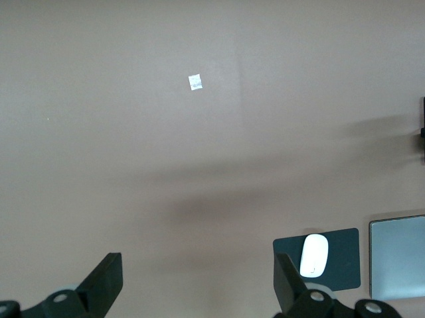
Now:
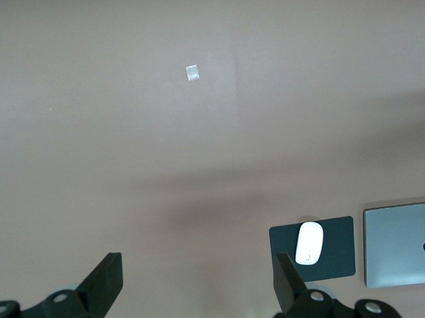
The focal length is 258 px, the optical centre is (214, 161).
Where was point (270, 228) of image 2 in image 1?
[274, 240]
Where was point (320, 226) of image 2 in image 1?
[325, 238]
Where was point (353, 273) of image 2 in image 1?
[358, 286]
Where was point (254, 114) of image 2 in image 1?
[258, 125]
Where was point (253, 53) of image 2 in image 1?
[258, 63]
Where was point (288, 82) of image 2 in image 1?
[294, 92]
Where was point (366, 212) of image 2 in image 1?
[372, 224]
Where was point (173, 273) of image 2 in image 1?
[175, 286]
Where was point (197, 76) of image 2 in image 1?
[200, 86]
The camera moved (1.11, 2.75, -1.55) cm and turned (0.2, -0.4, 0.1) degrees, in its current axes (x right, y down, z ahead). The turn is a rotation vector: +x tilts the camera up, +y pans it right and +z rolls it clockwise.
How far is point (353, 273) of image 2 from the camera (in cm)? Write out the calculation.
Match in image 1: (358, 286)
Lens distortion: small
With the camera's turn undone = (358, 286) rotated by (-0.2, 0.4, -0.1) degrees = (361, 287)
Disparity in y = 287 − 273 = 14 px
Pixels from centre = 287 − 161 = 126 px
Depth = (focal length × move down − pixels from centre × move ahead) / disparity = (258 × 2.75 − 126 × (-1.55)) / 14 = (709.5 − (-195.3)) / 14 = 904.8 / 14 = 64.6 cm
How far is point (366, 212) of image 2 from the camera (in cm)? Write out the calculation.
Match in image 1: (372, 224)
Lens distortion: small
With the camera's turn undone = (372, 224) rotated by (-0.2, 0.4, -0.1) degrees = (375, 225)
Disparity in y = 225 − 212 = 13 px
Pixels from centre = 225 − 161 = 64 px
Depth = (focal length × move down − pixels from centre × move ahead) / disparity = (258 × 2.75 − 64 × (-1.55)) / 13 = (709.5 − (-99.2)) / 13 = 808.7 / 13 = 62.2 cm
